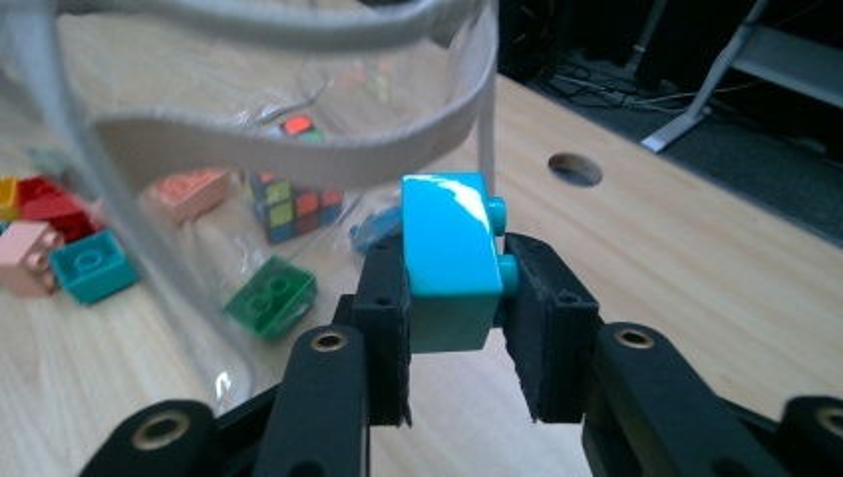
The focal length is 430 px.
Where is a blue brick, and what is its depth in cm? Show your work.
Position in the image: (92, 267)
Edges: (80, 241), (105, 295)
Apparent span = √((105 − 80)² + (295 − 241)²) = 60 px
Actual span ≈ 3.7 cm
Depth = focal length × actual span / apparent span = 430 × 3.7 / 60 = 26.5 cm
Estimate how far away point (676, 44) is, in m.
1.823
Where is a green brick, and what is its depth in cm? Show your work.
Position in the image: (271, 303)
Edges: (248, 327), (301, 270)
Apparent span = √((301 − 248)² + (327 − 270)²) = 78 px
Actual span ≈ 4.5 cm
Depth = focal length × actual span / apparent span = 430 × 4.5 / 78 = 24.8 cm
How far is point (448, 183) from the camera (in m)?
0.102
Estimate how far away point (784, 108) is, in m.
1.730
